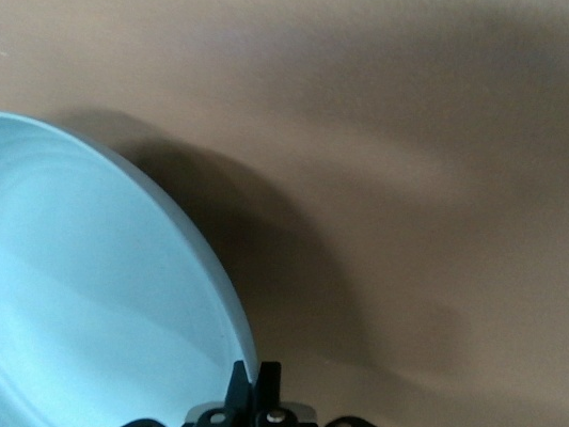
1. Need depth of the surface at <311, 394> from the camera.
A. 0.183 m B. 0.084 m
A
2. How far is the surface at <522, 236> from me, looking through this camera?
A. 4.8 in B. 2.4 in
A
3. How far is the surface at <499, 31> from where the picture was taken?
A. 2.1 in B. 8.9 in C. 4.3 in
C
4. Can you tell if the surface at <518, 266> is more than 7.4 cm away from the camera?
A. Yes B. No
A
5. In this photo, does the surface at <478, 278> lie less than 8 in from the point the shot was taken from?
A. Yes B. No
A
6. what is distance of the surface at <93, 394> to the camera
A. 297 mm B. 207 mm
B
